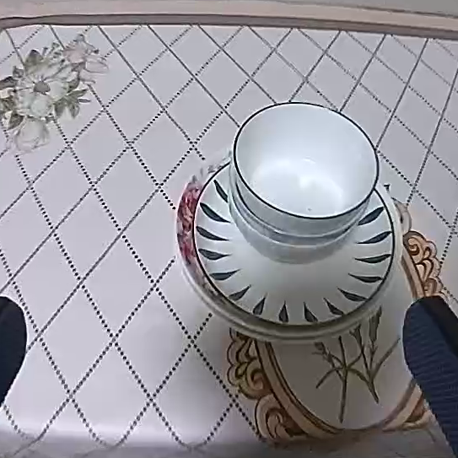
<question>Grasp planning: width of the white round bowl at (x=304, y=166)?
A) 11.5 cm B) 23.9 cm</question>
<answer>A) 11.5 cm</answer>
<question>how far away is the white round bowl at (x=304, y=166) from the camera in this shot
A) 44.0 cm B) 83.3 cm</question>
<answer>A) 44.0 cm</answer>
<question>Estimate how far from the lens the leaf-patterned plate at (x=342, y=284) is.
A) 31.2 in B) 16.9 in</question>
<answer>B) 16.9 in</answer>
